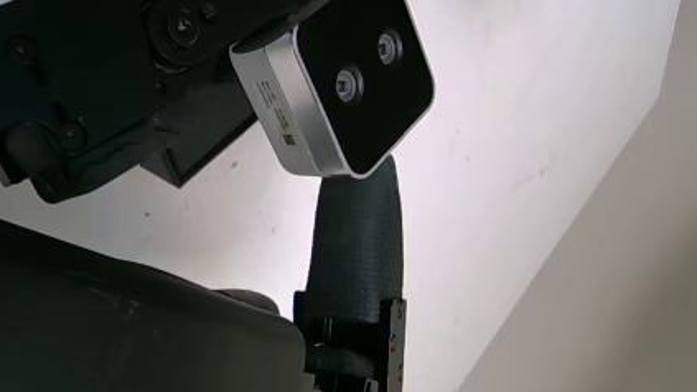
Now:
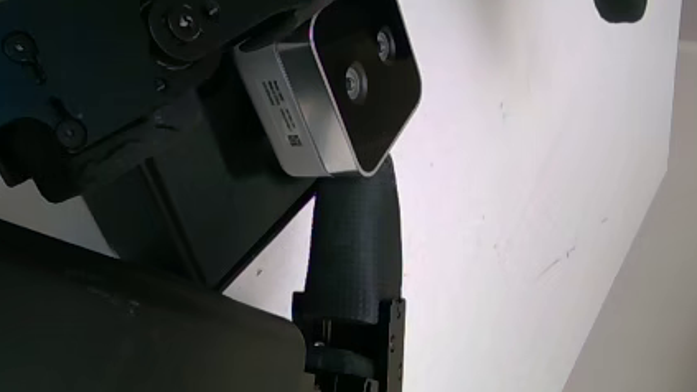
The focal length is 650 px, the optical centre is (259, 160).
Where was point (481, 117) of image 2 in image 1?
[467, 36]
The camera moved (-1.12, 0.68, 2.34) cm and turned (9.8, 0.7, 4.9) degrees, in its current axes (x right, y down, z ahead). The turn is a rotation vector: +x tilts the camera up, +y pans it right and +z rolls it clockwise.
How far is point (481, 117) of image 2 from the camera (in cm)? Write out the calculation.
In image 1: (467, 36)
Lens distortion: small
Without the rotation = (467, 36) rotated by (-9.8, -0.7, -4.9) degrees = (448, 132)
Shift in x = 448 - 481 = -33 px
Pixels from centre = 448 - 259 = 189 px
Depth = (focal length * move right - pixels from centre * move ahead) / shift = (650 * (-1.12) - 189 * 2.34) / (-33) = (-728 - 442.26) / (-33) = -1170.26 / (-33) = 35.5 cm
